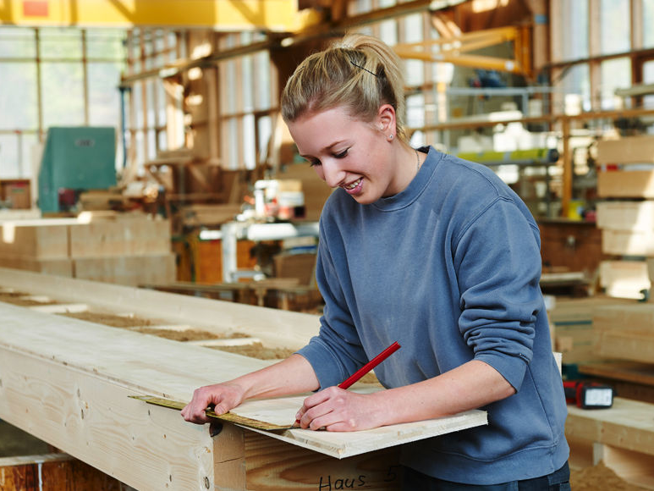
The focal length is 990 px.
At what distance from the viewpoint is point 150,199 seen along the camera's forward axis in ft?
52.9

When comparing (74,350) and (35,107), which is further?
(35,107)

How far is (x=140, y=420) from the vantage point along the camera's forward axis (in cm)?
213

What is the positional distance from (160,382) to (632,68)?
458 inches

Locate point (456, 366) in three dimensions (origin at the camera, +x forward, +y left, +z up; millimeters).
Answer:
(1738, -227, -211)

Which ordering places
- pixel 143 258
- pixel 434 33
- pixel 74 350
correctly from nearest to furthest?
pixel 74 350, pixel 143 258, pixel 434 33

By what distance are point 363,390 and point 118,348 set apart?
3.17 feet

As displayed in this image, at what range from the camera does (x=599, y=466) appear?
368 cm

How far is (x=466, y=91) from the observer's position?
12164mm

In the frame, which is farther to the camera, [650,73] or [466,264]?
[650,73]

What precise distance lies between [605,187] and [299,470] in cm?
510

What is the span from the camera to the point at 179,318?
3854mm

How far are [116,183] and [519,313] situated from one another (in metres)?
13.5

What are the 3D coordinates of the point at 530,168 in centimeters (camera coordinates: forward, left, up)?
(1287, -264, 101)

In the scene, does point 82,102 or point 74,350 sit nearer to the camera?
point 74,350

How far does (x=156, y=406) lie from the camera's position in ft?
6.72

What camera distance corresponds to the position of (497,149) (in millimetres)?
12002

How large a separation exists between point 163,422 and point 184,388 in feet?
0.45

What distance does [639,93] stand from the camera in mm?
8361

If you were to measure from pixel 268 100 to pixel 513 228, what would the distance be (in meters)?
21.1

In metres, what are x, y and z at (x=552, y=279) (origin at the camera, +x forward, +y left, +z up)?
(7.46, -1.71, -0.26)

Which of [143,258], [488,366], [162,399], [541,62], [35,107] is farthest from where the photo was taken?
[35,107]

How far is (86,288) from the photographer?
4610 mm
